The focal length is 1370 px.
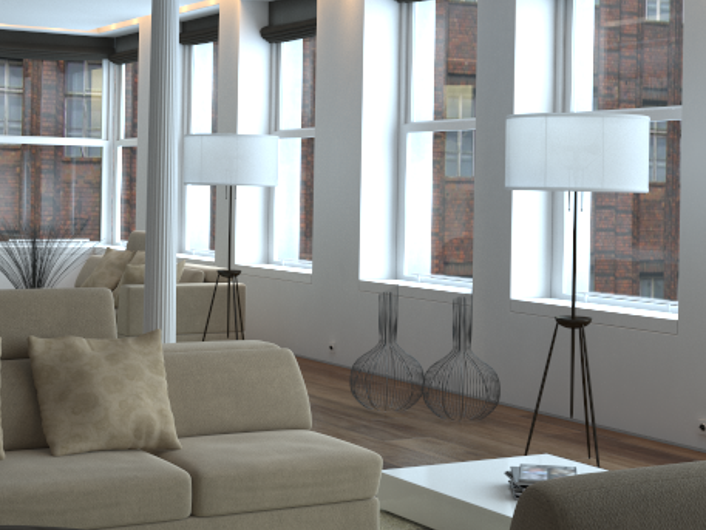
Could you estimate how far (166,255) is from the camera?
299 inches

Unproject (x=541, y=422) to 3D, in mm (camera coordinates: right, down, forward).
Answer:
(1101, 919, 8172)

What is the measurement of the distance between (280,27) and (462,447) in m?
5.44

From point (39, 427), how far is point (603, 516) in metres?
3.36

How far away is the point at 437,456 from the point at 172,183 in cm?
209

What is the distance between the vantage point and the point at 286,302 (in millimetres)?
11186

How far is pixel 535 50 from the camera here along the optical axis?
8724mm

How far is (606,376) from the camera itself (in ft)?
26.2

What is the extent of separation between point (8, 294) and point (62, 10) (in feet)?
26.9

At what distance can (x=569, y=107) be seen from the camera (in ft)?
28.8

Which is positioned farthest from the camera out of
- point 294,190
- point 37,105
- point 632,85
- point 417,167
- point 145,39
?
point 37,105

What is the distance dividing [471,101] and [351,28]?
1.23m

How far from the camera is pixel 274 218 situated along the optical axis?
12.0m

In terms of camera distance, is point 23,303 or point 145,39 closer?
point 23,303

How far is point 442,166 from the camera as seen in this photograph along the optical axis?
989 cm

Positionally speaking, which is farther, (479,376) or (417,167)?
(417,167)

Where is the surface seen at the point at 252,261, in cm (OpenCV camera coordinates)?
(-89, -3, 1207)

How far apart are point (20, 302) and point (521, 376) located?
426cm

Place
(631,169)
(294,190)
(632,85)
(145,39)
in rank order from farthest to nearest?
(145,39)
(294,190)
(632,85)
(631,169)

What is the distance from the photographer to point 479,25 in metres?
8.94

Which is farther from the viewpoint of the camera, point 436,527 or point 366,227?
point 366,227

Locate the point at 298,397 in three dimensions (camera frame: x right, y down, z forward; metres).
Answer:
(-0.22, 0.53, 5.53)

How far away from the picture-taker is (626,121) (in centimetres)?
653
